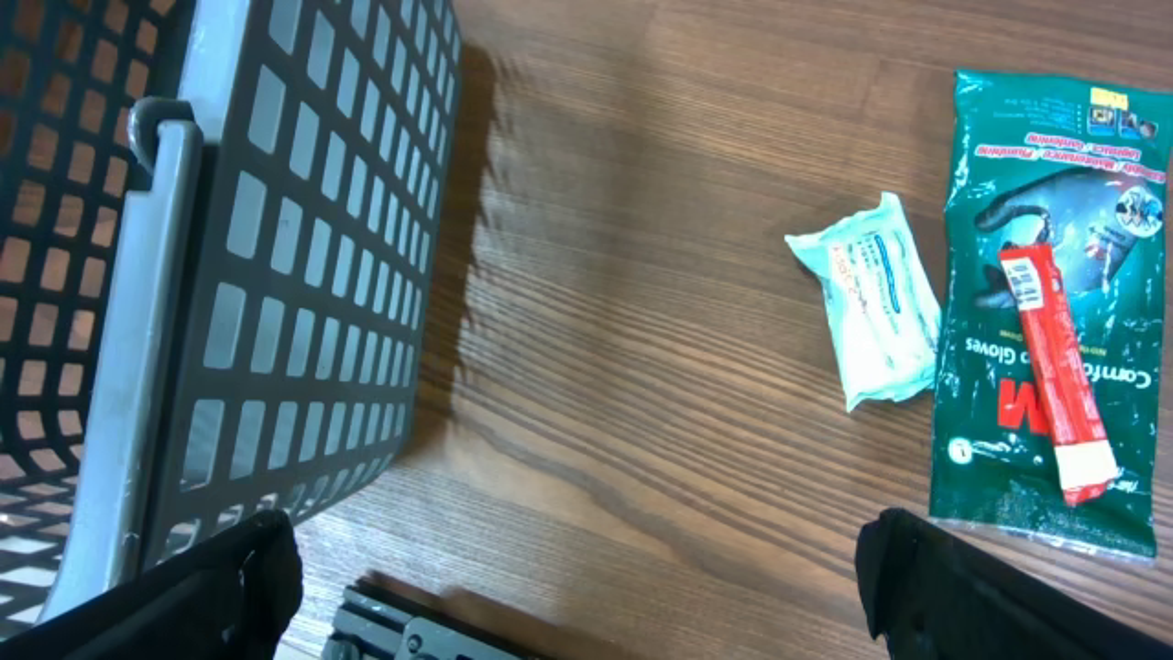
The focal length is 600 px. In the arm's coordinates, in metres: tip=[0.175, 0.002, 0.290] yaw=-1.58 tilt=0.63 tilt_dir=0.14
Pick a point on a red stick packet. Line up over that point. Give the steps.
Red stick packet: pixel (1085, 459)
Going straight down, the gripper lands at: (635, 457)
Error right in the picture ≈ 0.263 m
Error up in the picture ≈ 0.002 m
Picture right, in the arm's axes = (cos(yaw), sin(yaw)) = (cos(-1.58), sin(-1.58)) = (-0.009, -1.000)
Picture up, in the arm's axes = (-sin(yaw), cos(yaw)) = (1.000, -0.009)
Move = error right × picture right + error up × picture up = 0.263 × (-0.009, -1.000) + 0.002 × (1.000, -0.009) = (0.000, -0.263) m
New position = tip + move = (0.175, 0.002) + (0.000, -0.263) = (0.175, -0.261) m
Distance to move = √(0.000² + (-0.263)²) = 0.263 m
Lined up already (within 0.02 m)? 0.263 ≥ 0.02, so no
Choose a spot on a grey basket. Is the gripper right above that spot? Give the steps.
Grey basket: pixel (266, 299)
Going straight down, the gripper lands at: (635, 457)
Error right in the picture ≈ -0.121 m
Error up in the picture ≈ 0.061 m
Picture right, in the arm's axes = (cos(yaw), sin(yaw)) = (cos(-1.58), sin(-1.58)) = (-0.009, -1.000)
Picture up, in the arm's axes = (-sin(yaw), cos(yaw)) = (1.000, -0.009)
Move = error right × picture right + error up × picture up = -0.121 × (-0.009, -1.000) + 0.061 × (1.000, -0.009) = (0.062, 0.120) m
New position = tip + move = (0.175, 0.002) + (0.062, 0.120) = (0.237, 0.122) m
Distance to move = √(0.062² + 0.120²) = 0.135 m
Lined up (within 0.02 m)? 0.135 ≥ 0.02, so no
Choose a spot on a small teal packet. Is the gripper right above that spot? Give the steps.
Small teal packet: pixel (862, 257)
Going straight down, the gripper lands at: (635, 457)
Error right in the picture ≈ 0.140 m
Error up in the picture ≈ 0.122 m
Picture right, in the arm's axes = (cos(yaw), sin(yaw)) = (cos(-1.58), sin(-1.58)) = (-0.009, -1.000)
Picture up, in the arm's axes = (-sin(yaw), cos(yaw)) = (1.000, -0.009)
Move = error right × picture right + error up × picture up = 0.140 × (-0.009, -1.000) + 0.122 × (1.000, -0.009) = (0.121, -0.141) m
New position = tip + move = (0.175, 0.002) + (0.121, -0.141) = (0.296, -0.139) m
Distance to move = √(0.121² + (-0.141)²) = 0.186 m
Lined up (within 0.02 m)? 0.186 ≥ 0.02, so no
